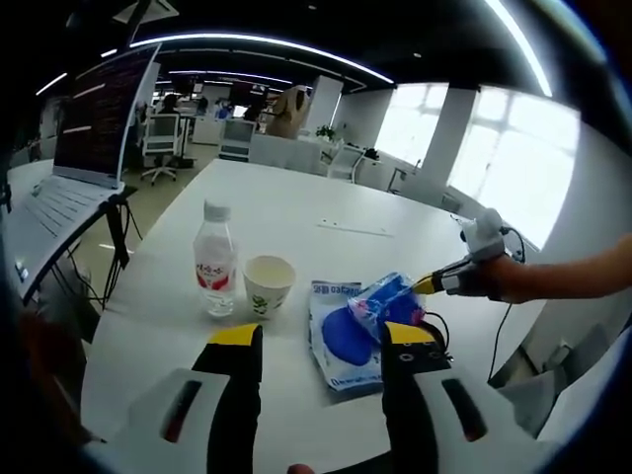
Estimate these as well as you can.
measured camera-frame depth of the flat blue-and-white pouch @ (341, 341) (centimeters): 29.0
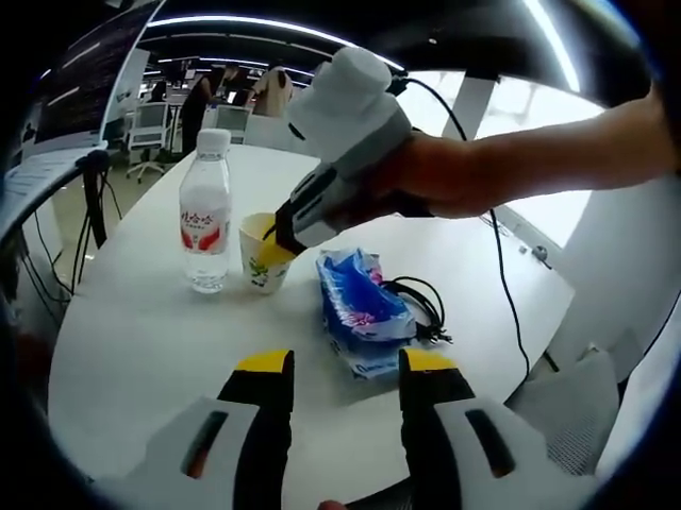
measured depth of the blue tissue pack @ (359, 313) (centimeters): 23.8
